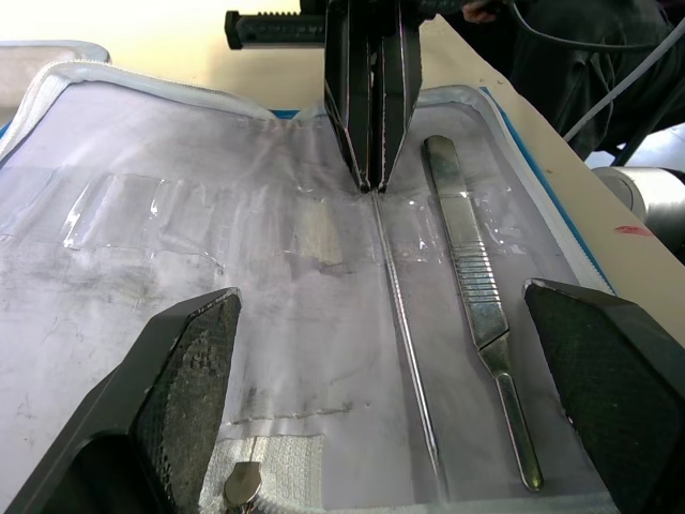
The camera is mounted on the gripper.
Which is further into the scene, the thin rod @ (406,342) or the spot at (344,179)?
The spot at (344,179) sits farther back.

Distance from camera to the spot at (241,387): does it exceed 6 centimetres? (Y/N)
Y

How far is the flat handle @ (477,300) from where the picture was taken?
10.0 centimetres.

